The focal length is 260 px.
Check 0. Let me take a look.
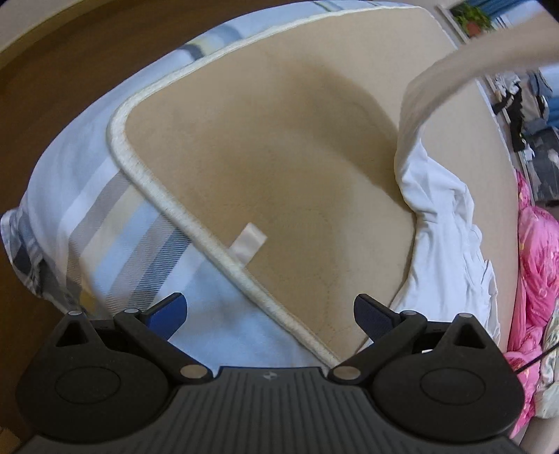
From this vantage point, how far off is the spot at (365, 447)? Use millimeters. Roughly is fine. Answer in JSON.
{"result_mm": 35}
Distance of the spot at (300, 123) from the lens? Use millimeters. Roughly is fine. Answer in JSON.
{"result_mm": 243}
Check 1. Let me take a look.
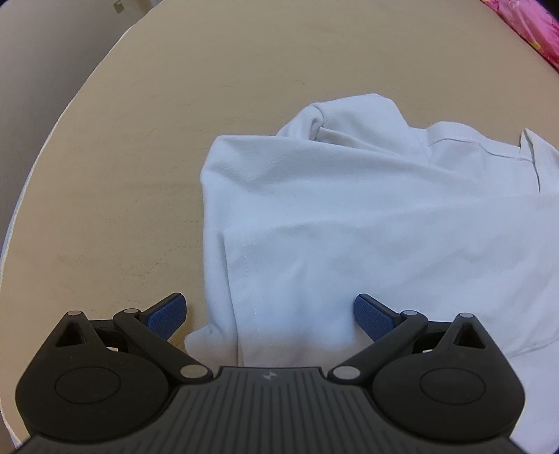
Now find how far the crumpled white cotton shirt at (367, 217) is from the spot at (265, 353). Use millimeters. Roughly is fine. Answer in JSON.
{"result_mm": 98}
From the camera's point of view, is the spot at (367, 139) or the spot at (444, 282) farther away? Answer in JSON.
{"result": "spot at (367, 139)"}
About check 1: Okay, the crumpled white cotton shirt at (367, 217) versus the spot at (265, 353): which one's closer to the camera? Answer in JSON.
{"result": "spot at (265, 353)"}
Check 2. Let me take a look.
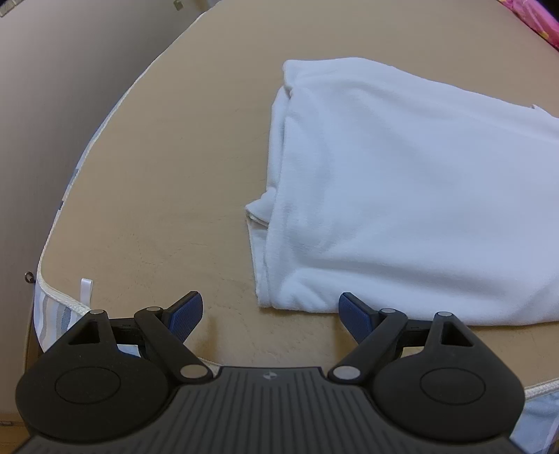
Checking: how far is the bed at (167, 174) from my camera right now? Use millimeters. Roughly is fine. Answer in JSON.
{"result_mm": 267}
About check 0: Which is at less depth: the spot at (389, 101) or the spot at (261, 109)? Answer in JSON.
{"result": "spot at (261, 109)"}
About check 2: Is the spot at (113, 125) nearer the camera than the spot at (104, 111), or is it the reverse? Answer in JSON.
{"result": "spot at (113, 125)"}
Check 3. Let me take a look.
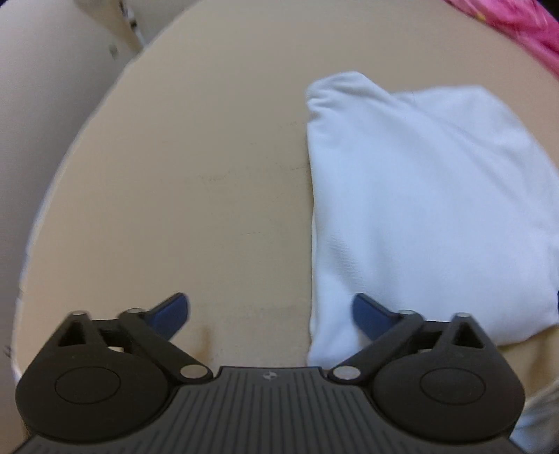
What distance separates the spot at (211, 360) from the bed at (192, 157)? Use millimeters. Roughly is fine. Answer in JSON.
{"result_mm": 205}
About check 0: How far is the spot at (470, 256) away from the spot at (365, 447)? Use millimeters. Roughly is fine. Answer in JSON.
{"result_mm": 506}
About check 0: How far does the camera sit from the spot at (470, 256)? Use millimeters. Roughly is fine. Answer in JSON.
{"result_mm": 392}
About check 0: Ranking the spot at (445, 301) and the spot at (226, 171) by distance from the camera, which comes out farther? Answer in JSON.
{"result": "spot at (445, 301)"}
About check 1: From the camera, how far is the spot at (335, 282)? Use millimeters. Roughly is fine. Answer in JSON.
{"result_mm": 137}
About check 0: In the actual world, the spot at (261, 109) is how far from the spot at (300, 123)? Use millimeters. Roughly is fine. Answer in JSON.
{"result_mm": 43}
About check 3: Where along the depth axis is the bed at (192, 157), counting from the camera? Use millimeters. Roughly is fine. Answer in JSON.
{"result_mm": 267}
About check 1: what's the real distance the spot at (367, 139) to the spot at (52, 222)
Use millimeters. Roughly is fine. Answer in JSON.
{"result_mm": 309}
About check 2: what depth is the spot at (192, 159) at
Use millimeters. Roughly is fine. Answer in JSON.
{"result_mm": 267}
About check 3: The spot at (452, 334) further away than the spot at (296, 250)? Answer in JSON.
{"result": false}
